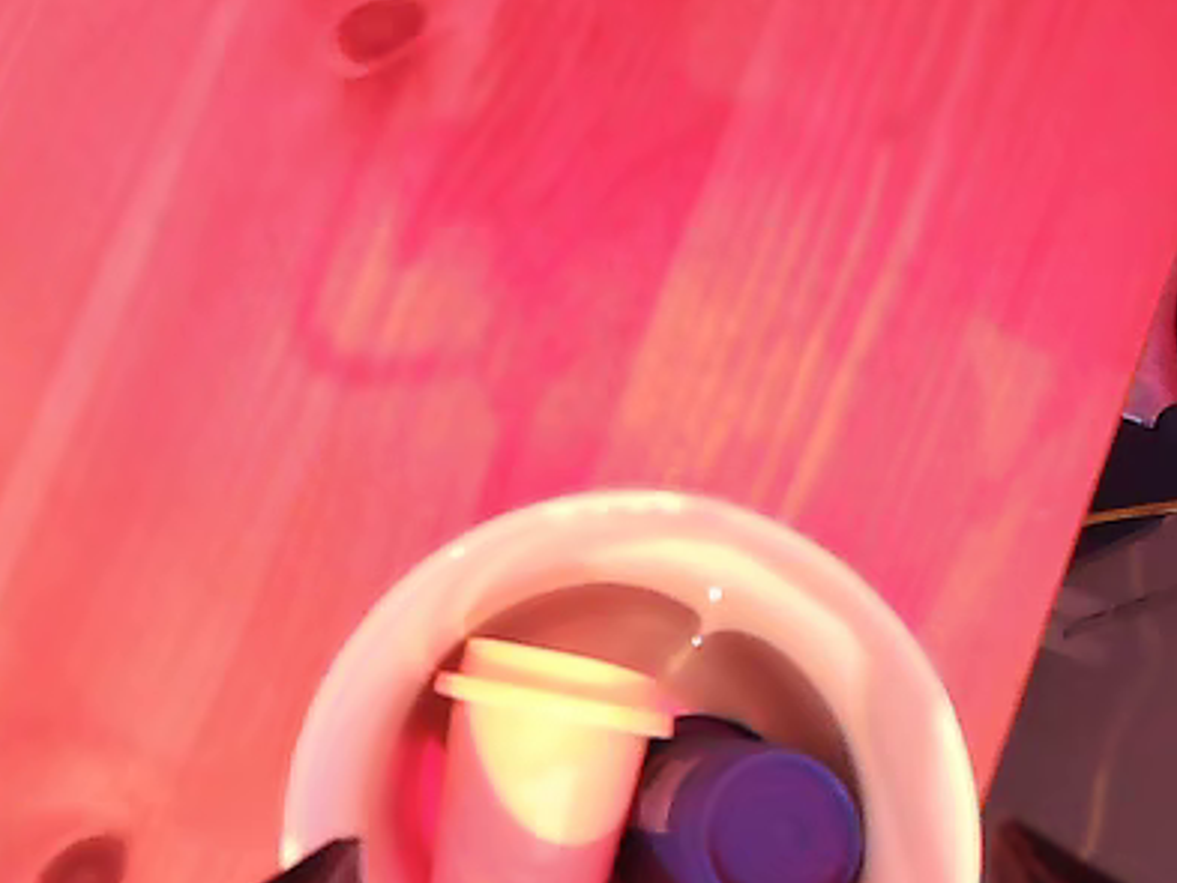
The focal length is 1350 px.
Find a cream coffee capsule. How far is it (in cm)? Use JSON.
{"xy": [525, 797], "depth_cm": 17.6}
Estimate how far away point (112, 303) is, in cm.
23.9
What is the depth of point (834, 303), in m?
0.247
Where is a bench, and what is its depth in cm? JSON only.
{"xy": [103, 294], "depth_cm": 23.9}
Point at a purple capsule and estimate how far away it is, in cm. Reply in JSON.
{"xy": [744, 842], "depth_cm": 17.7}
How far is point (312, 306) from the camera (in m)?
0.241
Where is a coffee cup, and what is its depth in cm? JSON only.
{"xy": [923, 746], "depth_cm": 16.5}
